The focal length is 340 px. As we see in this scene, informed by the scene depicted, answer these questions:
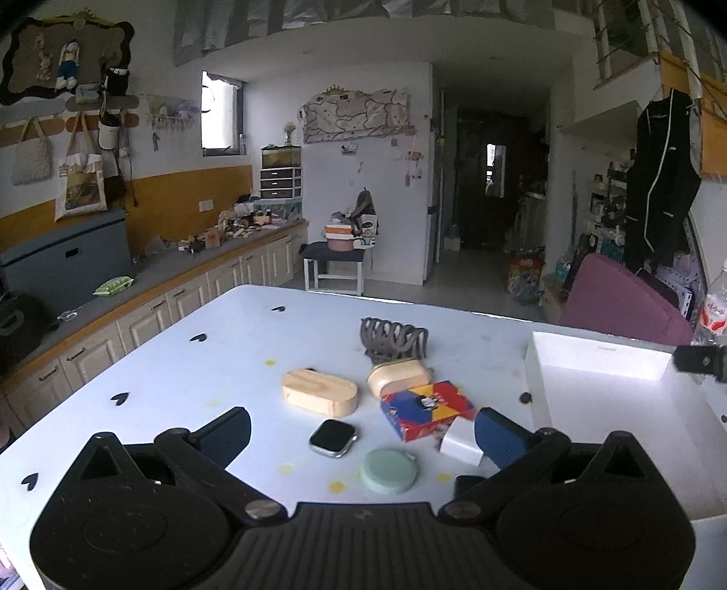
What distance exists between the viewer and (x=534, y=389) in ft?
1.23

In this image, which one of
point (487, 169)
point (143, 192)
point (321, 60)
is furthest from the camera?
point (487, 169)

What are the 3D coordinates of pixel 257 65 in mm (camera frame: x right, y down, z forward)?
(-857, -2169, 2031)

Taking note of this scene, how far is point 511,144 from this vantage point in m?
3.52

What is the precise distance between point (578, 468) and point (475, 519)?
4.6 centimetres

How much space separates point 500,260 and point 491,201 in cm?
88.7

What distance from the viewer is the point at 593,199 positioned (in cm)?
165.8

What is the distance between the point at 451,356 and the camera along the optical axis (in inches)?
18.76

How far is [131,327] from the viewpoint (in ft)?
4.29

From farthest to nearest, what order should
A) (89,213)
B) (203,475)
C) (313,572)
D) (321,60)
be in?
(321,60), (89,213), (203,475), (313,572)

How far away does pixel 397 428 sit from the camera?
0.33m

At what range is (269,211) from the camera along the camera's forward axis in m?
2.68

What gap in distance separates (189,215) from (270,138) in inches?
43.17

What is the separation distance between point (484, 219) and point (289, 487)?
4.43 meters

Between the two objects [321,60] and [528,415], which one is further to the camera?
[321,60]

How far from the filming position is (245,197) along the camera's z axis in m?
2.78

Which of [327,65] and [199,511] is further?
[327,65]

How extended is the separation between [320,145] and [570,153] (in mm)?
2044

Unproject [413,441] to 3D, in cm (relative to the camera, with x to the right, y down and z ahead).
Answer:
(5.1, 11.2, 32.8)

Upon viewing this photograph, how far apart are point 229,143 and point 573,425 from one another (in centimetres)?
321.7

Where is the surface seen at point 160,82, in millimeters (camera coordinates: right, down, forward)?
(-1385, -1705, 1538)

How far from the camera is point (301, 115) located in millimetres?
2472

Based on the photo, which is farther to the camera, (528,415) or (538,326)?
(538,326)
